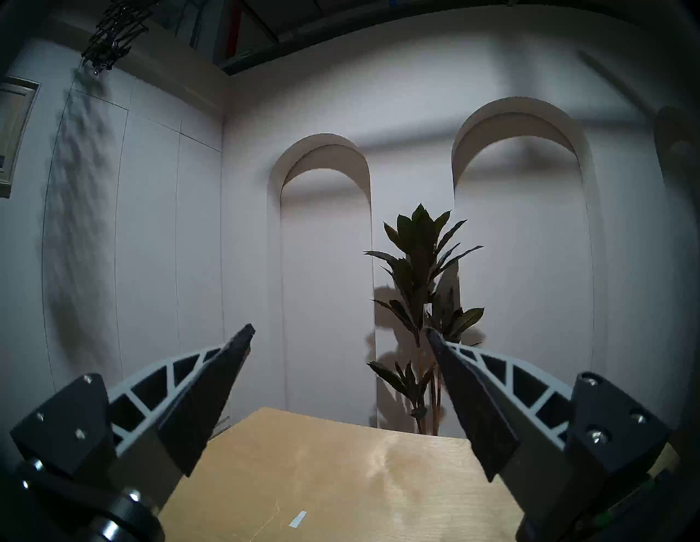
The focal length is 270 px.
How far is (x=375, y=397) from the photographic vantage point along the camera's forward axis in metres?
1.762

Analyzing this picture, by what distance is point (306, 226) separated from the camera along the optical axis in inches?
79.24

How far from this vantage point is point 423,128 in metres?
1.532

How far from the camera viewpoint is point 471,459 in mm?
546

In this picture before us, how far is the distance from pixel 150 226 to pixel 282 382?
4.702 ft

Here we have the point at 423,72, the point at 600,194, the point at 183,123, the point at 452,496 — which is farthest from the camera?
the point at 183,123

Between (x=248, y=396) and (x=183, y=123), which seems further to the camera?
(x=248, y=396)

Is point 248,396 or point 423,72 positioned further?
point 248,396

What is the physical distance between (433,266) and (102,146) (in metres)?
1.928

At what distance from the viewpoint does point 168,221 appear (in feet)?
5.308

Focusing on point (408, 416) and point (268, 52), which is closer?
point (408, 416)

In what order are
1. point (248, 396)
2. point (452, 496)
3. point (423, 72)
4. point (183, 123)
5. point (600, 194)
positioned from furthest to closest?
point (248, 396)
point (183, 123)
point (423, 72)
point (600, 194)
point (452, 496)

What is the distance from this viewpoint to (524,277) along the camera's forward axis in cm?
148.0

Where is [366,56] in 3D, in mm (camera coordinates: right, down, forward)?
(166, -1479, 1673)

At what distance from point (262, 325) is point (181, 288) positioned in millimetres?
604

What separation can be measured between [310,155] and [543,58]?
1710 mm

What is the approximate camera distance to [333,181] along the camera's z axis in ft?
6.365

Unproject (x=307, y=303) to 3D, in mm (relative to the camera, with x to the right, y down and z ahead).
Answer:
(-265, 255, 1989)

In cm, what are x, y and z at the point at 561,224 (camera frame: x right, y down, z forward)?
(128.4, -26.1, 140.0)

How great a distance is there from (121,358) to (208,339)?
0.642 metres

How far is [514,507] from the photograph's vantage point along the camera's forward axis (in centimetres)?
37.7

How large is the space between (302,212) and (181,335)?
1217 mm

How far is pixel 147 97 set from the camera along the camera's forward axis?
1.424 metres
